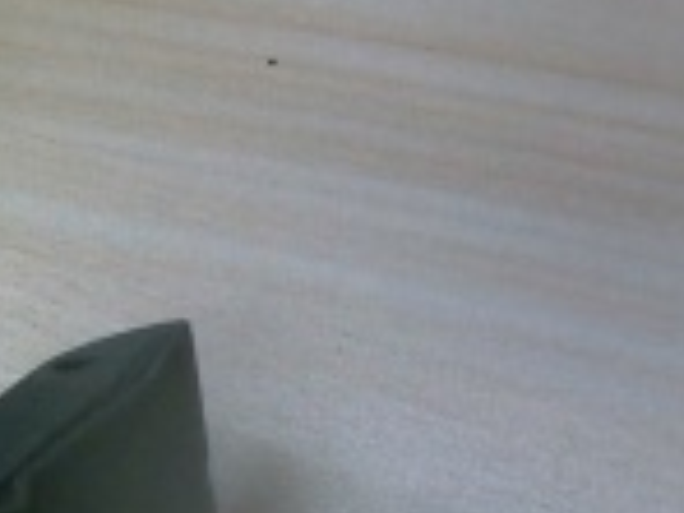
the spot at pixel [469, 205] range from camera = 11.7 cm
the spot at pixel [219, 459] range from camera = 10.9 cm
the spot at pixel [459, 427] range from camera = 10.4 cm
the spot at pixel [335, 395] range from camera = 10.9 cm
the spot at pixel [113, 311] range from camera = 12.0 cm
